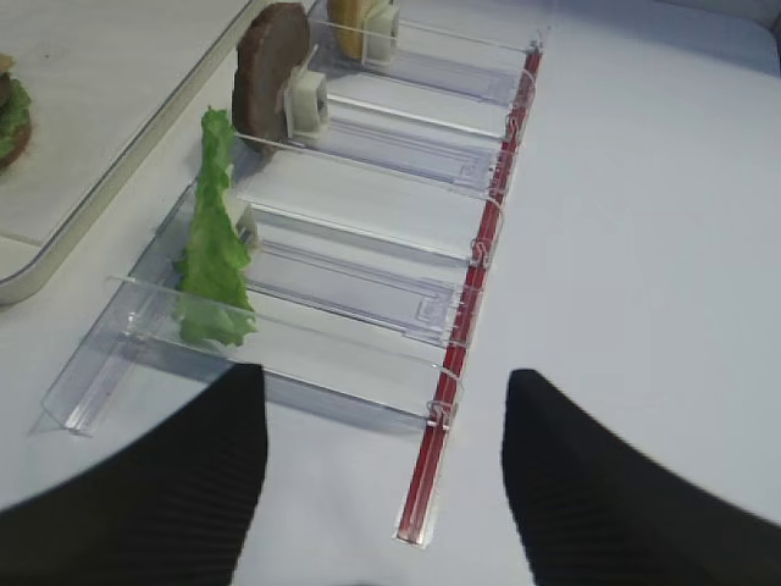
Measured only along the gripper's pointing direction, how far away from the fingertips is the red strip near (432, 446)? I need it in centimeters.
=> approx. 13.4 cm
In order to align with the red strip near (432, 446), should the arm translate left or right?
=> right
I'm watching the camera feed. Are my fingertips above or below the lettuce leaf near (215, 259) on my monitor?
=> below
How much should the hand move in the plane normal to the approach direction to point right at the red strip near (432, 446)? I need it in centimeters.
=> 2.0 cm right / 11.6 cm down
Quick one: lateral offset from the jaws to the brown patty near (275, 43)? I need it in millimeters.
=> 65 mm left
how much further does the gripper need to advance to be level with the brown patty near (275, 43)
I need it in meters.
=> approx. 0.259 m
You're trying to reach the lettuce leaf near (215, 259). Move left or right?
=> left
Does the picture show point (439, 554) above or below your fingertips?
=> below
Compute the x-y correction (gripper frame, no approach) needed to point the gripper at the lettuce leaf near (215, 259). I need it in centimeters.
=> 7.9 cm left / 2.4 cm down
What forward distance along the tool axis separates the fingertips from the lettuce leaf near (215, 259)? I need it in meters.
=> approx. 0.148 m
